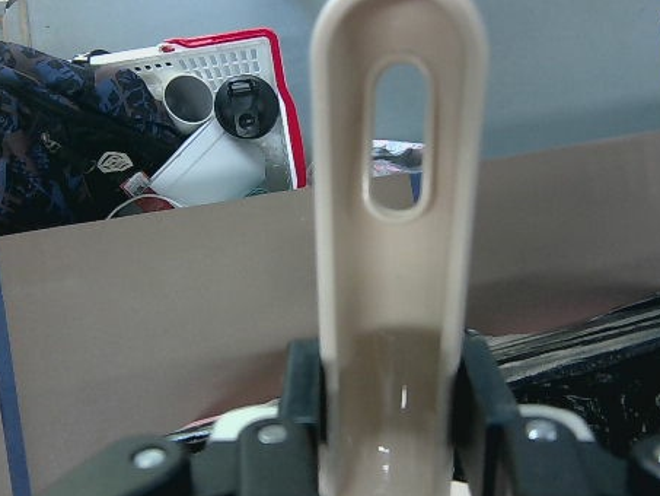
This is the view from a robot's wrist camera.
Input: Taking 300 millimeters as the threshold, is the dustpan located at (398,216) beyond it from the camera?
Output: No
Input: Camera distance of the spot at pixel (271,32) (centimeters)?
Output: The spot at pixel (271,32) sits about 101.5 centimeters away.
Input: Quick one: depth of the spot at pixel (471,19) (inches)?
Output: The spot at pixel (471,19) sits about 4.6 inches away.
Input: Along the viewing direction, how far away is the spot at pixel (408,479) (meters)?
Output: The spot at pixel (408,479) sits about 0.160 meters away.
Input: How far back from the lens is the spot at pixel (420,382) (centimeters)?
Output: Somewhere near 15.1 centimeters.
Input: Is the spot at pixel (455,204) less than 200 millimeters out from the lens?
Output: Yes
